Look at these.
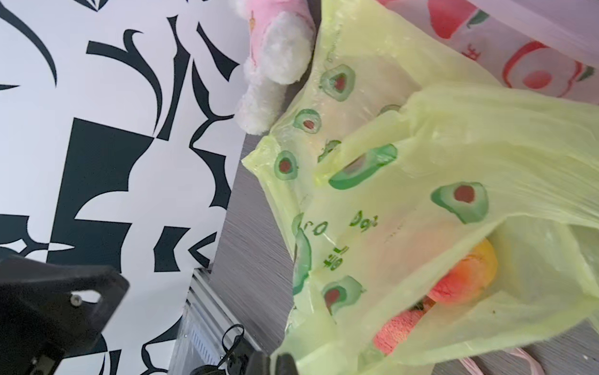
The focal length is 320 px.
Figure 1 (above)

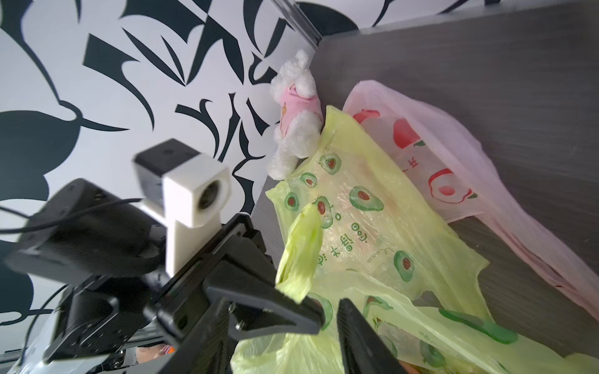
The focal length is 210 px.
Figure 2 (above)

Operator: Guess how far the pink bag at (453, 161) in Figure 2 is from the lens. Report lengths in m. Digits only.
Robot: 0.283
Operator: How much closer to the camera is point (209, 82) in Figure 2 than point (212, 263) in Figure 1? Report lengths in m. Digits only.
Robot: 0.208
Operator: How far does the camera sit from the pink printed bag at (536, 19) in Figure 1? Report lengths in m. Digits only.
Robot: 0.260
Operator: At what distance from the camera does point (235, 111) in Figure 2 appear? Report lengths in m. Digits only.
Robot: 0.617
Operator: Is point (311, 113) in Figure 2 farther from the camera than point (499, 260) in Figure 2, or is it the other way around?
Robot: point (311, 113) in Figure 2
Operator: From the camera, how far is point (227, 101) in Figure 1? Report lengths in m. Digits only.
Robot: 0.688
